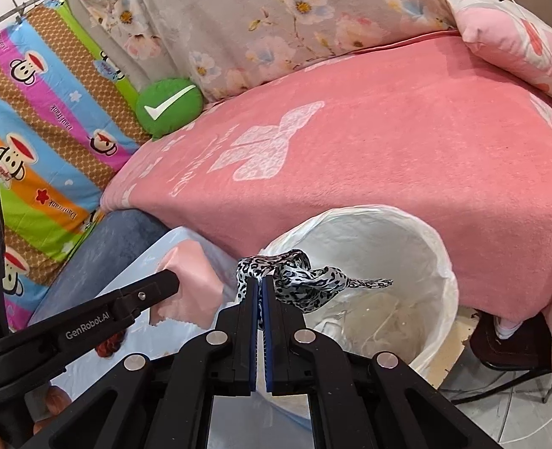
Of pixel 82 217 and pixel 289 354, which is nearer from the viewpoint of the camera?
pixel 289 354

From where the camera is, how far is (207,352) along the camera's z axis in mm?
70

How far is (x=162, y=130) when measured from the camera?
46.21 inches

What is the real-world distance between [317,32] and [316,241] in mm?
773

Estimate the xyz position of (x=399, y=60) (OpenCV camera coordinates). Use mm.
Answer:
(329, -424, 531)

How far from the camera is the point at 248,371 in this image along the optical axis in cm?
6.9

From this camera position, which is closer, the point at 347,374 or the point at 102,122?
the point at 347,374

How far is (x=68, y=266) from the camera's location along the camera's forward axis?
859 mm

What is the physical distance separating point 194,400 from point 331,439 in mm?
34

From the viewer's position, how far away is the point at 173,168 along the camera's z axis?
734mm

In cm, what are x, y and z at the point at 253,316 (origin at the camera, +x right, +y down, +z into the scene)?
(-0.8, 3.5, 9.4)

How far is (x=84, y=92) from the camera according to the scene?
0.866 metres

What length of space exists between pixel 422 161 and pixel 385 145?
7.2 centimetres

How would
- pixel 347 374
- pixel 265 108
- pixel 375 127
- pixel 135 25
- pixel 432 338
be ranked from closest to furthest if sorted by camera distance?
1. pixel 347 374
2. pixel 432 338
3. pixel 375 127
4. pixel 265 108
5. pixel 135 25

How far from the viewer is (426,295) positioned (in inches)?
11.46

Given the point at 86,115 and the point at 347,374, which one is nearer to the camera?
the point at 347,374

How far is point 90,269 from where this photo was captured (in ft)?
2.342

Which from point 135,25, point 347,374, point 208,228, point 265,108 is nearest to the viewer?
point 347,374

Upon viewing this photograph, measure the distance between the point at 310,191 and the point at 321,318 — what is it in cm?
22.8

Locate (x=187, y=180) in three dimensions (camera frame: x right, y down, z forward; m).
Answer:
(-0.212, -0.106, 0.600)

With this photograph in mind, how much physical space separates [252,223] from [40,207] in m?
0.975

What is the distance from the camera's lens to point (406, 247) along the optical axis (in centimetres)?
30.0

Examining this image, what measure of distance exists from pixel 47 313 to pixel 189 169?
765 mm
